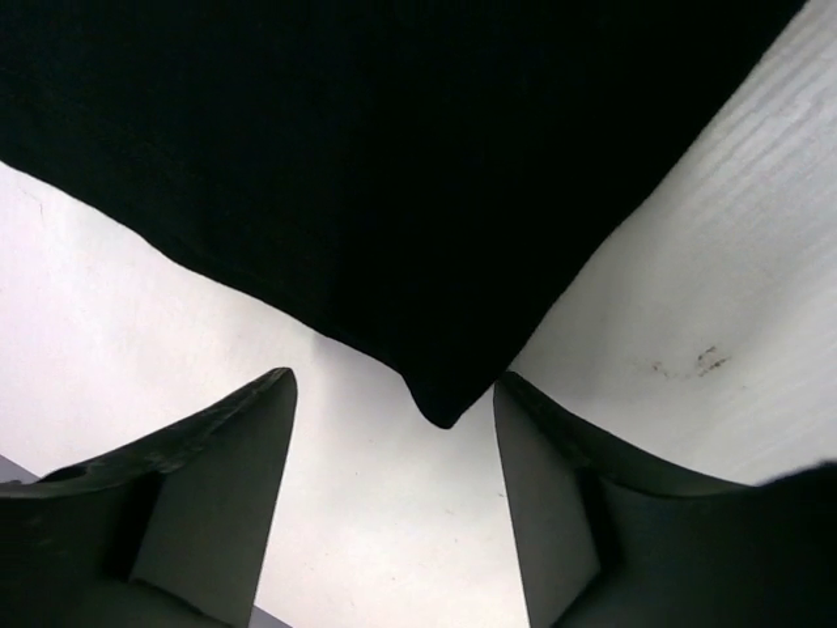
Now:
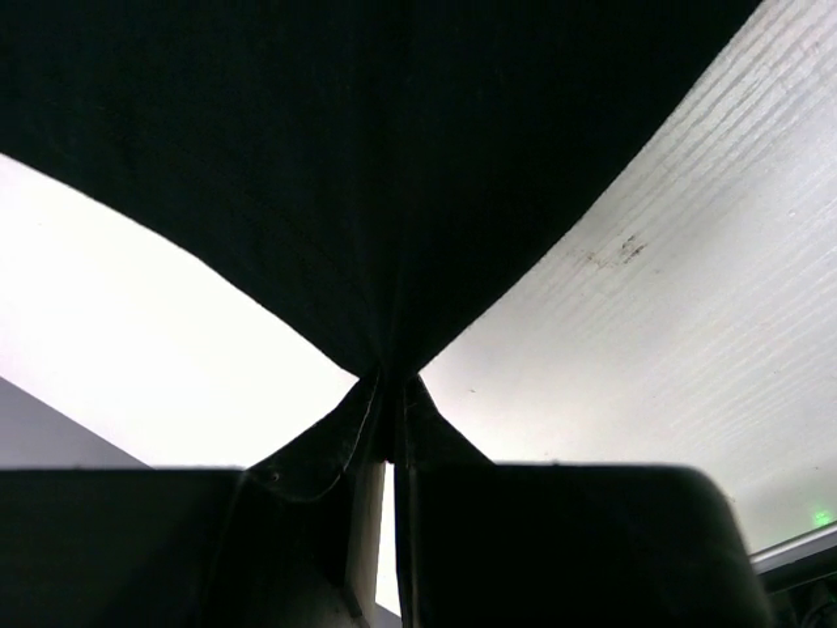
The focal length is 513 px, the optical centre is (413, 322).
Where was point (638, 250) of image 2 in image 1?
[719, 363]
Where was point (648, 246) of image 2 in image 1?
[730, 359]
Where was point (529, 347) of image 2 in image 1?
hidden
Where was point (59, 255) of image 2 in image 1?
[25, 321]
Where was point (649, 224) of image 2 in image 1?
[737, 336]
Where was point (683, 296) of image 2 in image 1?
[773, 417]
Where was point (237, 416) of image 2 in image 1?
hidden
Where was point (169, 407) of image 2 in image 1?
hidden
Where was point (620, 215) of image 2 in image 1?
[700, 323]
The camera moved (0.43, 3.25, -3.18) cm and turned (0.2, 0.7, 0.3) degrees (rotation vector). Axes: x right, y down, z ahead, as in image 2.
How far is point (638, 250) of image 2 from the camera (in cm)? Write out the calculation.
In image 1: (719, 363)
Lens distortion: small
With the camera's turn undone = (719, 363) rotated by (-0.2, -0.7, -0.3) degrees = (711, 363)
Parallax in y = 363 - 250 = 113 px
Pixels from centre = 363 - 322 = 41 px
Depth = (focal length * move down - pixels from centre * move ahead) / parallax = (513 * 3.25 - 41 * (-3.18)) / 113 = (1667.25 - (-130.38)) / 113 = 1797.63 / 113 = 15.9 cm
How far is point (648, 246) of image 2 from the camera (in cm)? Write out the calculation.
In image 1: (730, 359)
Lens distortion: small
With the camera's turn undone = (730, 359) rotated by (-0.2, -0.7, -0.3) degrees = (722, 359)
Parallax in y = 359 - 246 = 113 px
Pixels from centre = 359 - 322 = 37 px
Depth = (focal length * move down - pixels from centre * move ahead) / parallax = (513 * 3.25 - 37 * (-3.18)) / 113 = (1667.25 - (-117.66)) / 113 = 1784.91 / 113 = 15.8 cm
